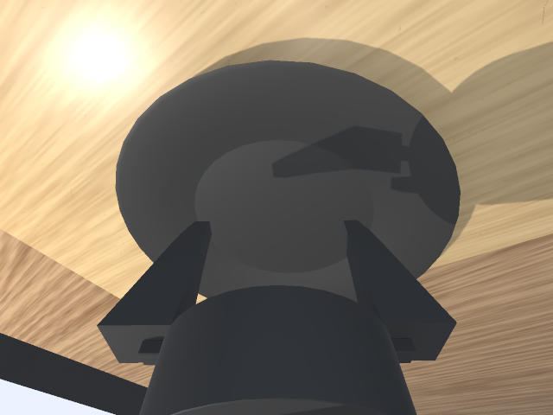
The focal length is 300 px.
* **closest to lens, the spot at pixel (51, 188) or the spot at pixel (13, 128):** The spot at pixel (13, 128)
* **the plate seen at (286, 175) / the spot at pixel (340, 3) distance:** 0.102 m
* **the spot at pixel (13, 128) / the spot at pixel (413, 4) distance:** 0.258 m
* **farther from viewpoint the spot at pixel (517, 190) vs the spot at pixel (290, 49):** The spot at pixel (517, 190)
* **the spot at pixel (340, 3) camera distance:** 0.143 m
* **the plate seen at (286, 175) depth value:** 0.207 m
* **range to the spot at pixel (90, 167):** 0.223 m
